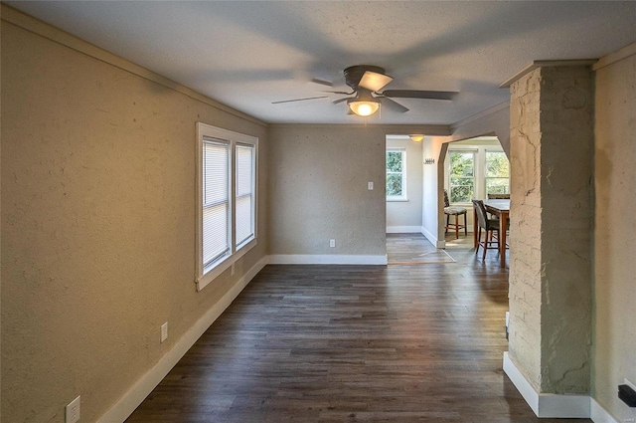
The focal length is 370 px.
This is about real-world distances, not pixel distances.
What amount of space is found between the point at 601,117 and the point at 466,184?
6.98 metres

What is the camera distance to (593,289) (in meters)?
2.19

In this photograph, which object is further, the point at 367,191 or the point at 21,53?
the point at 367,191

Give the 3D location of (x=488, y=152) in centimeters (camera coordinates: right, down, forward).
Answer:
(397, -136, 867)

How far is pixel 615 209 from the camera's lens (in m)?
2.00

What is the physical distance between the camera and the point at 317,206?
585cm

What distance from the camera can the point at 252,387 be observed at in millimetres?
2539

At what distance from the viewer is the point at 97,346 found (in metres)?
2.02

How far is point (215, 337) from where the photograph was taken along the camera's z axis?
3.30 metres

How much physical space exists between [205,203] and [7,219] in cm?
208

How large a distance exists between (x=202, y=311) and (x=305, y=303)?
120cm

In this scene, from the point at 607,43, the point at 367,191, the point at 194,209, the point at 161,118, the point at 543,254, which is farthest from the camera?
the point at 367,191

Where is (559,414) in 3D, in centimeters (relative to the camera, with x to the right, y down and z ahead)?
(144, 120, 221)

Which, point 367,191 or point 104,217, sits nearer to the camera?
point 104,217

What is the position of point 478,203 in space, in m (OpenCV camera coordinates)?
(2.72, -0.13, 6.31)

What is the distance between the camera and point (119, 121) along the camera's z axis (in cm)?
217

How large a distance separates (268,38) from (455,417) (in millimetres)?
2376

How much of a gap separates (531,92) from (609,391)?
1.79 metres

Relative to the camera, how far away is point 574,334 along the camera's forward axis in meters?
2.23

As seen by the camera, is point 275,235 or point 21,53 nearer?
point 21,53

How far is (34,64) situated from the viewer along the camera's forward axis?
1.59 metres

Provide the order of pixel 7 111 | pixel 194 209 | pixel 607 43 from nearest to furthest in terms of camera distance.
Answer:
pixel 7 111 < pixel 607 43 < pixel 194 209

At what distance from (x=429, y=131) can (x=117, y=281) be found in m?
4.95
